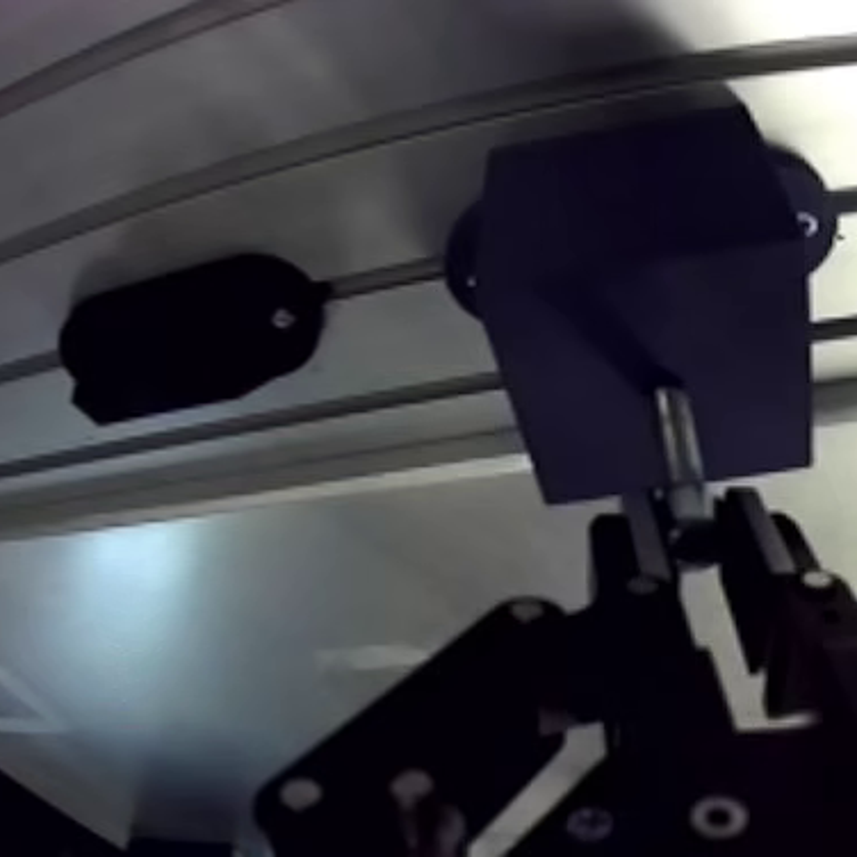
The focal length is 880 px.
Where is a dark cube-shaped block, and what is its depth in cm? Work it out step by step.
Location: (646, 297)
Edges: (486, 329), (808, 280)
Size in the image = sqrt((808 - 486)^2 + (329 - 280)^2) = 326 px
True size ≈ 7.4 cm
Depth = focal length * true size / size in the image = 880 * 7.4 / 326 = 20.0 cm
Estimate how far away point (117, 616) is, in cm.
40.4
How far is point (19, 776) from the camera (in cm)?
60.1
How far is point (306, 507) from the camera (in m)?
0.339
